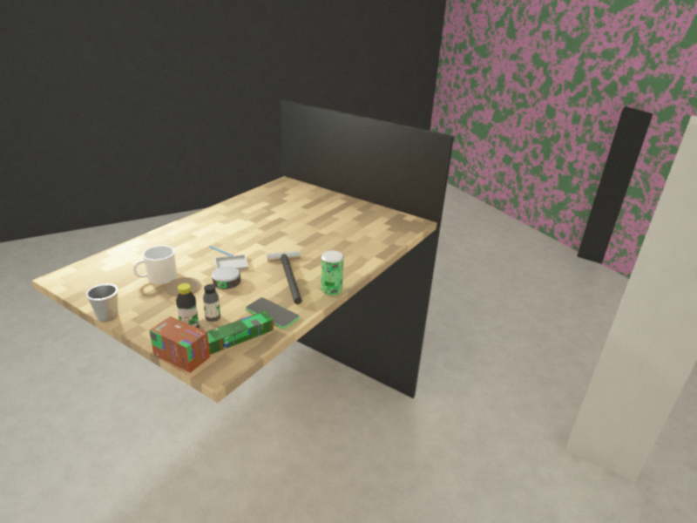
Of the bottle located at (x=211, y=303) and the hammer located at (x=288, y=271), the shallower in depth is the bottle.
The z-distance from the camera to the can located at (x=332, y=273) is 1.47 m.
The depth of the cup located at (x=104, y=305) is 1.32 m.
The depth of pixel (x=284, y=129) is 2.24 m.
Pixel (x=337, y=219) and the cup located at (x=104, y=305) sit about 0.93 m from each other.
